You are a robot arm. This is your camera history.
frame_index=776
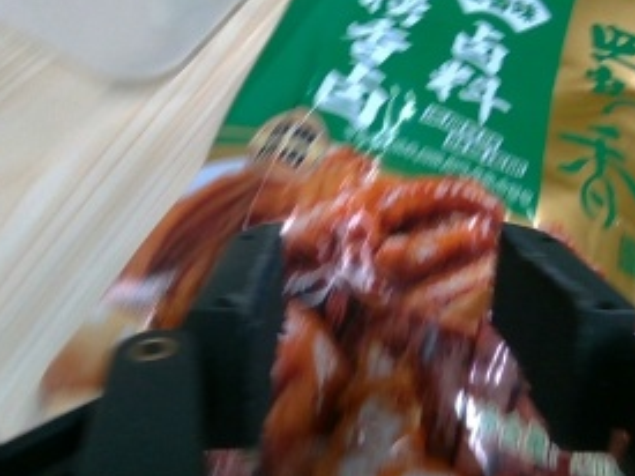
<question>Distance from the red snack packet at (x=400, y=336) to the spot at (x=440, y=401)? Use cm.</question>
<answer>1.9 centimeters</answer>
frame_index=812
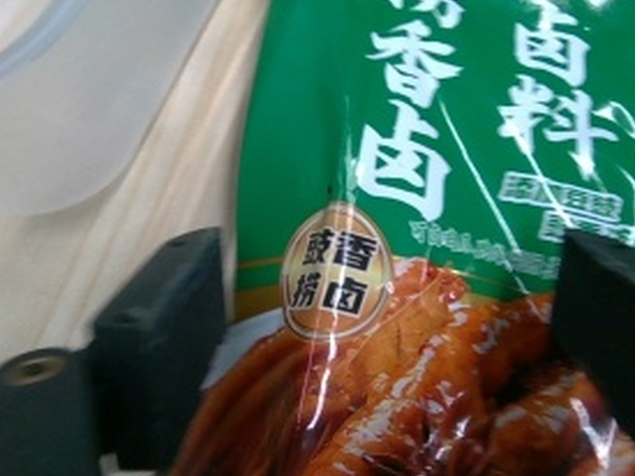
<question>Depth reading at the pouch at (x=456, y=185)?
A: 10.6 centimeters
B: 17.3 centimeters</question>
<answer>A</answer>
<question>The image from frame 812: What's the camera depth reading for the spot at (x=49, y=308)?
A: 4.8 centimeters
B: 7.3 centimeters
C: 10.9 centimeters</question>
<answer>C</answer>
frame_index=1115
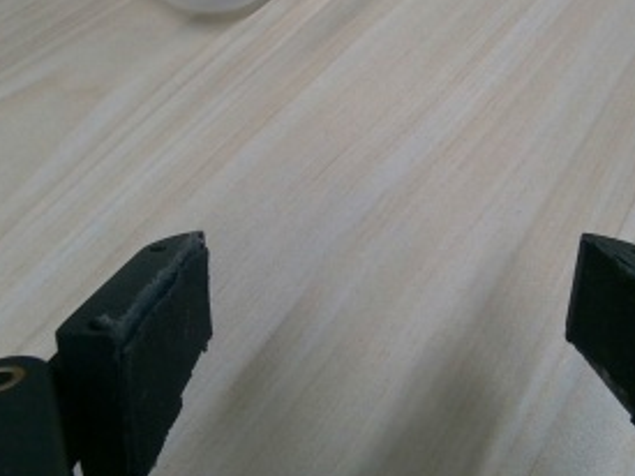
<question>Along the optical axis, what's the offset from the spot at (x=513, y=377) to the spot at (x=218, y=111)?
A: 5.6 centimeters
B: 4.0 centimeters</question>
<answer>B</answer>
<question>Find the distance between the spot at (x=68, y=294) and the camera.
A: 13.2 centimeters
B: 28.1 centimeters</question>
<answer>A</answer>
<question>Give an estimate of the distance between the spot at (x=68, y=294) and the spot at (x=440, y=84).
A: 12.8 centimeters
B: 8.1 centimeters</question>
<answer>A</answer>
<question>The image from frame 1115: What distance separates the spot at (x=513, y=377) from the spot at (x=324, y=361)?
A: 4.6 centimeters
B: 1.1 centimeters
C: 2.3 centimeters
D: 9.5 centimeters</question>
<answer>A</answer>
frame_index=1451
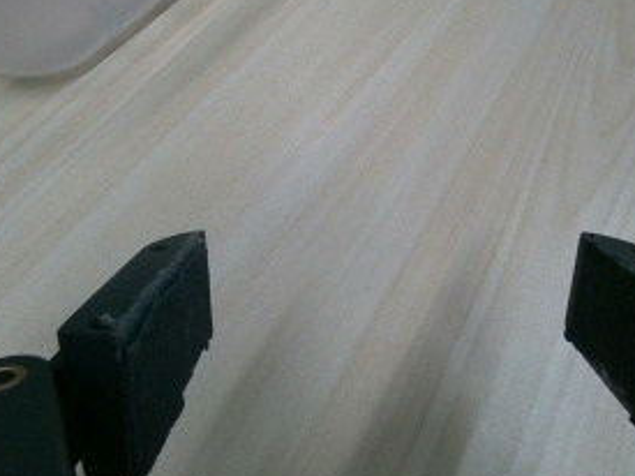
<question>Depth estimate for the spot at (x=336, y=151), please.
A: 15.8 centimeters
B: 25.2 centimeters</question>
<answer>A</answer>
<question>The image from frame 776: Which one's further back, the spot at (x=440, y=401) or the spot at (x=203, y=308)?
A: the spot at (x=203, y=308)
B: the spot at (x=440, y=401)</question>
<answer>B</answer>
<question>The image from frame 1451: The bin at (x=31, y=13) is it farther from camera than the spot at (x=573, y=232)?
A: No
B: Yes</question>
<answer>B</answer>
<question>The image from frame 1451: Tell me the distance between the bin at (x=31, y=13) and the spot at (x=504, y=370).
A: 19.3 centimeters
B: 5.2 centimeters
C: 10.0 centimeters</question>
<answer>A</answer>
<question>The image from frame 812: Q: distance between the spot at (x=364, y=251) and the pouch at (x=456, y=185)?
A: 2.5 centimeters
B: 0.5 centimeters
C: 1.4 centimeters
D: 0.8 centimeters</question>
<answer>A</answer>
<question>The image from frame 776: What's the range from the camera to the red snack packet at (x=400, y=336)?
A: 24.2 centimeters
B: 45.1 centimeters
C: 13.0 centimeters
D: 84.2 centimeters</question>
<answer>C</answer>
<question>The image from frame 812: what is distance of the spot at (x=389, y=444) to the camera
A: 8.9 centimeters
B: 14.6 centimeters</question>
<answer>A</answer>
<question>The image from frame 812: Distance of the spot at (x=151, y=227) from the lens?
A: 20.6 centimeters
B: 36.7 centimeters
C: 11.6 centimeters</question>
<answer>C</answer>
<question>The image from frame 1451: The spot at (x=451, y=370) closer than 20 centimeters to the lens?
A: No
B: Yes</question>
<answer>B</answer>
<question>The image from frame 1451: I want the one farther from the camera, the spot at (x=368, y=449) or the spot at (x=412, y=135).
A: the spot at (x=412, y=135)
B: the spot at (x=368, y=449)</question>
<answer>A</answer>
